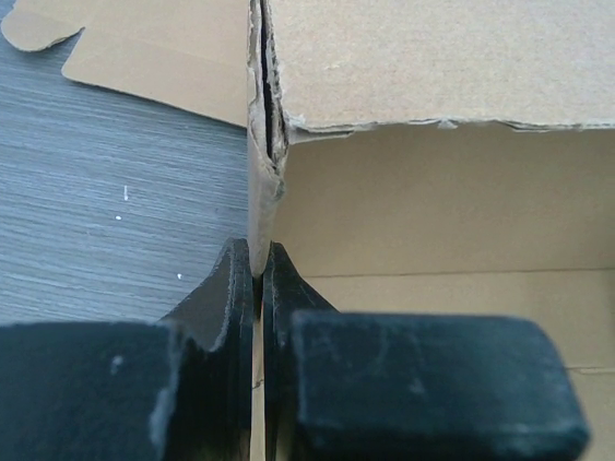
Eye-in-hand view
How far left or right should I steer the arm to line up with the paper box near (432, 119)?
right: 1.5 in
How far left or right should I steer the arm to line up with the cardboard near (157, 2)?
left: 3.3 in
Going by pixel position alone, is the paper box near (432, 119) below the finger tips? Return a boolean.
false
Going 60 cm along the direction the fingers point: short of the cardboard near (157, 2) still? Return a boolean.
false
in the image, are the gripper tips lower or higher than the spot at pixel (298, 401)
higher
